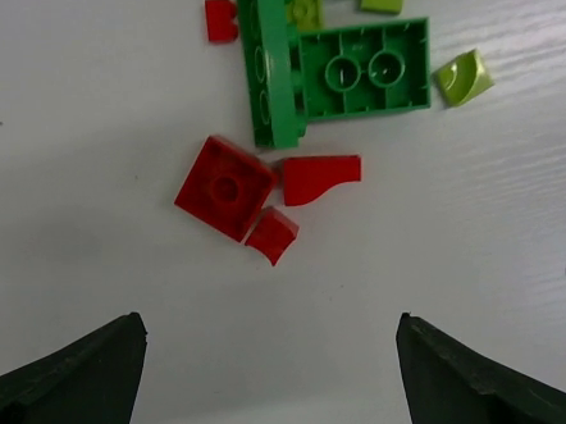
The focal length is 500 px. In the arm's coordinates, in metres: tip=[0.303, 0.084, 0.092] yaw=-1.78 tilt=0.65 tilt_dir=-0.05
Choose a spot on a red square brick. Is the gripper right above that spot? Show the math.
Red square brick: at (223, 190)
Spot straight below the gripper: (297, 264)
Gap right in the picture ≈ -0.029 m
Gap up in the picture ≈ 0.035 m
Picture right, in the arm's axes = (cos(yaw), sin(yaw)) = (cos(-1.78), sin(-1.78)) = (-0.208, -0.978)
Picture up, in the arm's axes = (-sin(yaw), cos(yaw)) = (0.978, -0.208)
Move = gap right * picture right + gap up * picture up = -0.029 * (-0.208, -0.978) + 0.035 * (0.978, -0.208) = (0.040, 0.021) m
Goal = tip + move = (0.303, 0.084) + (0.040, 0.021) = (0.343, 0.105) m
Length of the move = sqrt(0.040^2 + 0.021^2) = 0.045 m
Lined up (within 0.02 m)? 0.045 >= 0.02, so no
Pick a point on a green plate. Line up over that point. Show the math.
Green plate: at (363, 69)
Spot straight below the gripper: (297, 264)
Gap right in the picture ≈ 0.028 m
Gap up in the picture ≈ 0.081 m
Picture right, in the arm's axes = (cos(yaw), sin(yaw)) = (cos(-1.78), sin(-1.78)) = (-0.208, -0.978)
Picture up, in the arm's axes = (-sin(yaw), cos(yaw)) = (0.978, -0.208)
Move = gap right * picture right + gap up * picture up = 0.028 * (-0.208, -0.978) + 0.081 * (0.978, -0.208) = (0.073, -0.044) m
Goal = tip + move = (0.303, 0.084) + (0.073, -0.044) = (0.376, 0.040) m
Length of the move = sqrt(0.073^2 + (-0.044)^2) = 0.085 m
Lined up before the move (within 0.02 m)? 0.085 >= 0.02, so no
